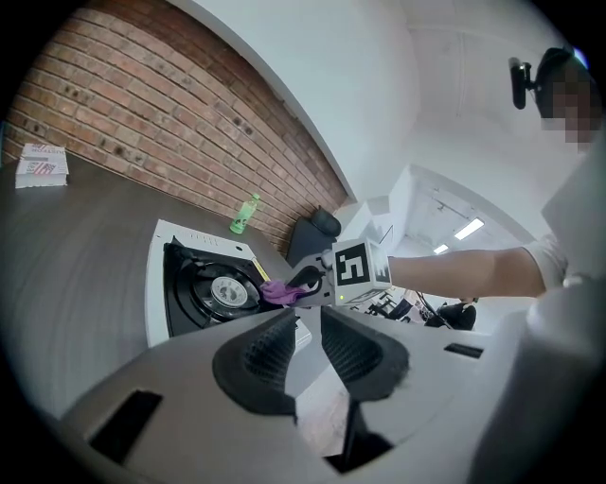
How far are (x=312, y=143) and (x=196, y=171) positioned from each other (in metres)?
0.696

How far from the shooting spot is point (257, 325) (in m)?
0.077

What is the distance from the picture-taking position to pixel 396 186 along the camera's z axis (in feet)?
3.957

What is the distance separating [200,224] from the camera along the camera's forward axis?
496 mm

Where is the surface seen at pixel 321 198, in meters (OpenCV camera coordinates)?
(0.132, -0.350, 1.176)

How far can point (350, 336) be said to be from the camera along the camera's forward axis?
73 mm

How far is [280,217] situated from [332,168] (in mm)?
568

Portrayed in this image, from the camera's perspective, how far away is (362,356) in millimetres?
62

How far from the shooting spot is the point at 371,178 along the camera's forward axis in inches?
47.59

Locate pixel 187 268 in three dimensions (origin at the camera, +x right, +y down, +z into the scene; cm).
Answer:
(-19.6, 4.9, 19.3)

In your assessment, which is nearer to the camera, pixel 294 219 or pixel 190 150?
pixel 190 150

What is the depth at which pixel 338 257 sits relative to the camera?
20.7 centimetres

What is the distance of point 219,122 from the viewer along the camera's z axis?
1.515 ft

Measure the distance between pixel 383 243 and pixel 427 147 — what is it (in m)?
1.635

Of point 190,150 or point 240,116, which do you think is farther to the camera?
point 240,116

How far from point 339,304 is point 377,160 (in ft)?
4.478

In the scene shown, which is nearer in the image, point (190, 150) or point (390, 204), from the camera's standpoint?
point (190, 150)

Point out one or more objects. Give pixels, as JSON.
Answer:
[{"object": "wall", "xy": [142, 113]}]
